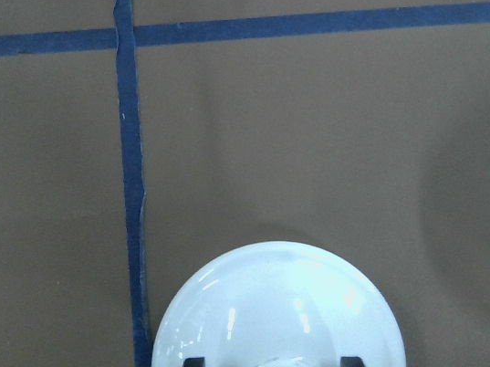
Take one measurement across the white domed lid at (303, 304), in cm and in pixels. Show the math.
True span ≈ 9.3 cm
Opposite edges: (170, 304), (387, 304)
Apparent span = 387 − 170 = 217 px
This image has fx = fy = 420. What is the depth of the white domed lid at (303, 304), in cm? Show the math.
Depth = focal length × true span ÷ apparent span = 420 × 9.3 ÷ 217 = 18.0 cm
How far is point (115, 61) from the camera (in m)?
0.194
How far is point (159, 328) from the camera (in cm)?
18.0
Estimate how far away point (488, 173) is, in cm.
19.4
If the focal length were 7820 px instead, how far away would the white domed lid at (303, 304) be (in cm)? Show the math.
Depth = focal length × true span ÷ apparent span = 7820 × 9.3 ÷ 217 = 335.1 cm
